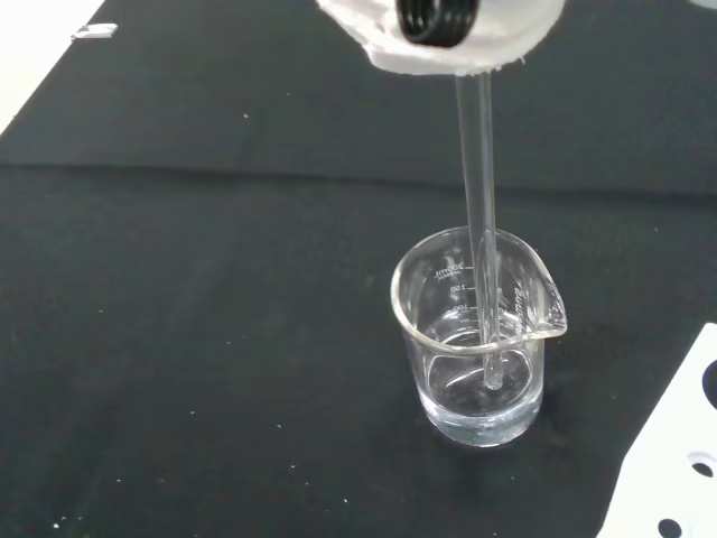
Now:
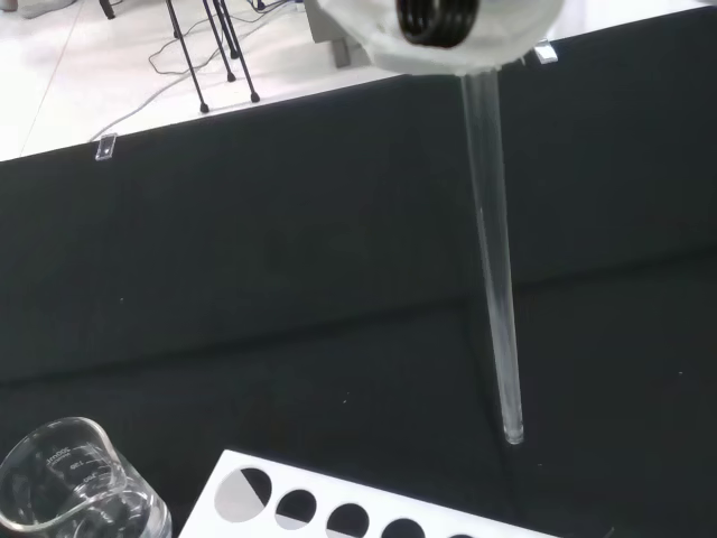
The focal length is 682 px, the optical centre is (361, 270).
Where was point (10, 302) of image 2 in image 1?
[341, 97]
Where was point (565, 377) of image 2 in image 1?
out of view
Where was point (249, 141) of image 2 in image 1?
out of view
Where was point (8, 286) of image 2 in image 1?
[338, 80]
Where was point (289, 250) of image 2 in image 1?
[694, 103]
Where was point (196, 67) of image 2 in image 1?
out of view
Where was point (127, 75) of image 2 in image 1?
out of view
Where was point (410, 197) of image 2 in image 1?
out of view
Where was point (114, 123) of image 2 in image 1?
out of view
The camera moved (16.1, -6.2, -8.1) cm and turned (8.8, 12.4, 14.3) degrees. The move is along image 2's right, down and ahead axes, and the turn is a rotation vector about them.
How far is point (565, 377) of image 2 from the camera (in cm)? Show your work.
Match in image 1: out of view, so can't triangulate
Estimated depth: about 47.9 cm
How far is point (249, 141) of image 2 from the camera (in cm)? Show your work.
Match in image 1: out of view, so can't triangulate
Estimated depth: about 74.7 cm
